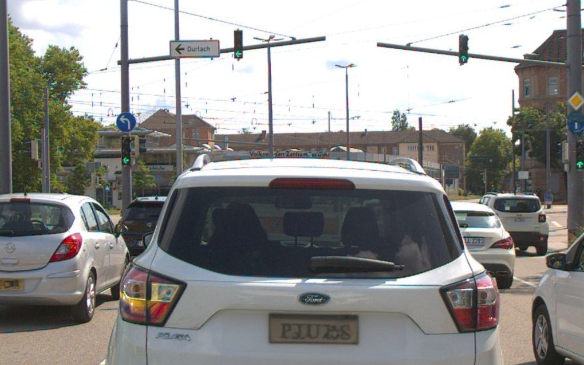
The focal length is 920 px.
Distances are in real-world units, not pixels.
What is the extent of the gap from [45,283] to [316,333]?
7288mm

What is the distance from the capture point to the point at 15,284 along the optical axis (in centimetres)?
1039

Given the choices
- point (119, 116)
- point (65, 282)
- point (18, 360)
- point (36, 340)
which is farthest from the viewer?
point (119, 116)

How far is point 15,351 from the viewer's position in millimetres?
8854

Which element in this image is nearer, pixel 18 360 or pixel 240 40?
pixel 18 360

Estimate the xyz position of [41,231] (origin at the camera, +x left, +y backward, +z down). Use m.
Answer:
(2.85, -10.46, 0.53)

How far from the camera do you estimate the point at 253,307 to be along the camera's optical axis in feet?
11.8

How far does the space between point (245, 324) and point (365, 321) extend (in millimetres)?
469

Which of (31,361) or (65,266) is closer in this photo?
(31,361)

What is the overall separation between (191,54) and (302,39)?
4.93 metres

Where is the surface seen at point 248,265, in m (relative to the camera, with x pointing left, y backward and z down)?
(0.17, -3.56, 0.31)

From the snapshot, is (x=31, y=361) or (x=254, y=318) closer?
(x=254, y=318)

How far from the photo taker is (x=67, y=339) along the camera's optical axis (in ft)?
31.8

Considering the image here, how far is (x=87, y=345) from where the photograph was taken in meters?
9.22

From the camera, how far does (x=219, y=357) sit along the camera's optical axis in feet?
11.7

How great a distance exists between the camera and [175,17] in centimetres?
3510

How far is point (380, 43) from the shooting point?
28.5 m

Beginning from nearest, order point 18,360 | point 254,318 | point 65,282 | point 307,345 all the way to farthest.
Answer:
point 254,318, point 307,345, point 18,360, point 65,282

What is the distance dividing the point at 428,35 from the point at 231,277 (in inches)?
1094

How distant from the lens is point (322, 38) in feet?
92.7

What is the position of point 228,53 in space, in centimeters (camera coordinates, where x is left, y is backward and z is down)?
(194, -2798, -372)

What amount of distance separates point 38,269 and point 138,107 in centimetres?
1767

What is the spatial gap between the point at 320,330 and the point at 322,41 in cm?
2497
